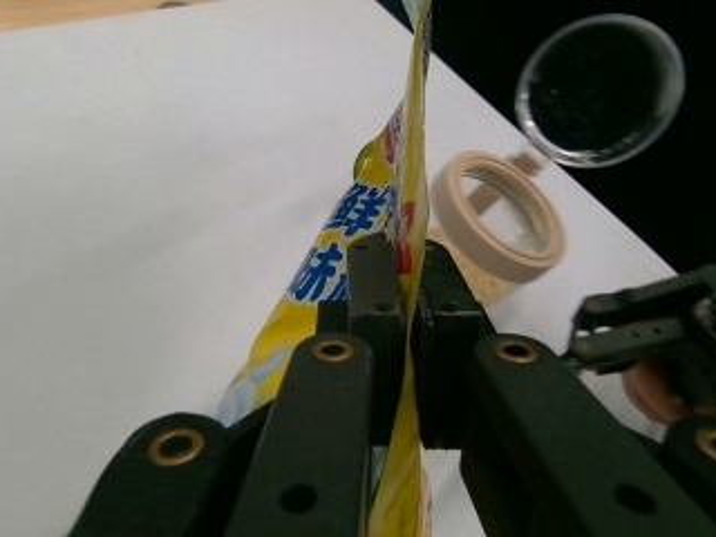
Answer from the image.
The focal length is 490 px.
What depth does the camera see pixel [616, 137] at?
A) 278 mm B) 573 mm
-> A
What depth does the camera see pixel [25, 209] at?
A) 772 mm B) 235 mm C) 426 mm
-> B
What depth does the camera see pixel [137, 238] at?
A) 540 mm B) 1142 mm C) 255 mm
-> C
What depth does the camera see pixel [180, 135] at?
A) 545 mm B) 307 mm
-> B
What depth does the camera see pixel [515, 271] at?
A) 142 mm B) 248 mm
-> B
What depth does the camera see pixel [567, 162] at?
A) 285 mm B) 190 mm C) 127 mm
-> A
